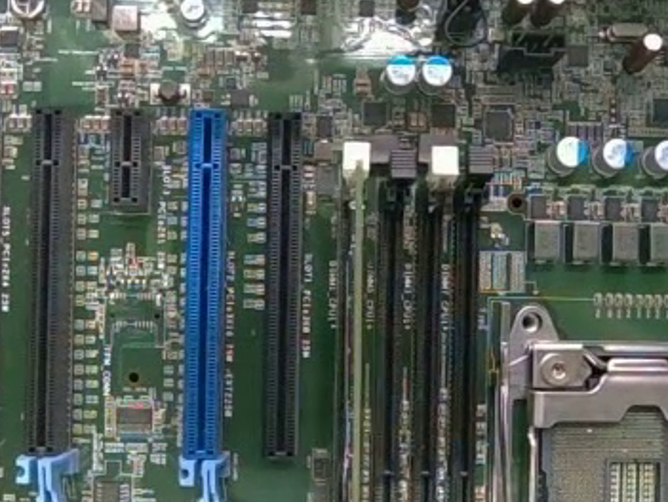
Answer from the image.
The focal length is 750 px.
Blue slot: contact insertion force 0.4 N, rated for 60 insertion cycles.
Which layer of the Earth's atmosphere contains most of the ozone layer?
The stratosphere
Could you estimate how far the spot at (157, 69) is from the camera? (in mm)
207 millimetres
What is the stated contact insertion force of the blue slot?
The stated contact insertion force of the blue slot is 0.4 N.
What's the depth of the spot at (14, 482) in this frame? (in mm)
194 millimetres
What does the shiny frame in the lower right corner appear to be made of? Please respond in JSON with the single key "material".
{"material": "metal"}
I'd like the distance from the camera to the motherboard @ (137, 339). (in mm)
199 millimetres
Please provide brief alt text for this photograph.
Computer motherboard with expansion and memory slots
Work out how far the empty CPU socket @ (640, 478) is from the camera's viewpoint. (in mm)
196 millimetres
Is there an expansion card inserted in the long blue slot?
No, the long blue slot is empty.
